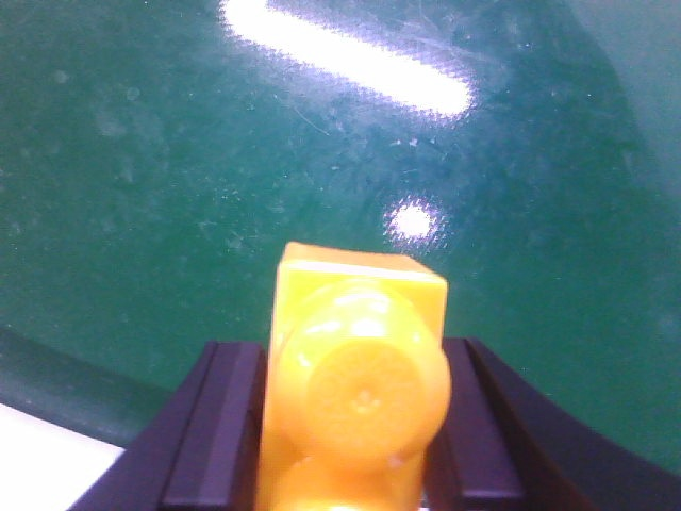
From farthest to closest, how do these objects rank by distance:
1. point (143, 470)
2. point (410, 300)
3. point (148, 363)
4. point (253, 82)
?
point (253, 82), point (148, 363), point (410, 300), point (143, 470)

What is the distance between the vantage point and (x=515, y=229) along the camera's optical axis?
0.314 meters

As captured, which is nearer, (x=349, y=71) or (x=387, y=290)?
(x=387, y=290)

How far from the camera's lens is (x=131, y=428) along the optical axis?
0.884 ft

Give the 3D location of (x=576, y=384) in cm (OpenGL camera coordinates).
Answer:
(13.1, -8.1, -29.5)

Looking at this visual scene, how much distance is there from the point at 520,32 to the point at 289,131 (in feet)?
0.555

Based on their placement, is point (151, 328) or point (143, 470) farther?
point (151, 328)

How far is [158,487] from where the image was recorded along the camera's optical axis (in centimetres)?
7.2

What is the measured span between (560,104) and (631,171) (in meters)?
0.060

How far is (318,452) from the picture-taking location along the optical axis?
3.26 inches

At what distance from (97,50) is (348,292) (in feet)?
0.973

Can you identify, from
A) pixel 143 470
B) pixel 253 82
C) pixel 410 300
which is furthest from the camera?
pixel 253 82

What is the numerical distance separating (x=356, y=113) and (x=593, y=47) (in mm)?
168

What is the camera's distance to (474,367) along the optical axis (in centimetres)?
10.6

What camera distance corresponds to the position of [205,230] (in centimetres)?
29.5

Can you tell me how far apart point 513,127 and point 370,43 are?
10.5 cm

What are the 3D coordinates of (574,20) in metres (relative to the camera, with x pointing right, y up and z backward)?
(0.158, 0.147, -0.358)

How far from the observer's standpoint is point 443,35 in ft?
1.133

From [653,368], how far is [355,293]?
11.13 inches

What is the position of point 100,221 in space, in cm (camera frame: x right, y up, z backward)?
(-13.0, 0.9, -29.0)

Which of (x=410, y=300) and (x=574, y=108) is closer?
(x=410, y=300)

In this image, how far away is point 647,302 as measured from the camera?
12.22 inches

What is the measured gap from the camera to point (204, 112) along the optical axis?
314 mm
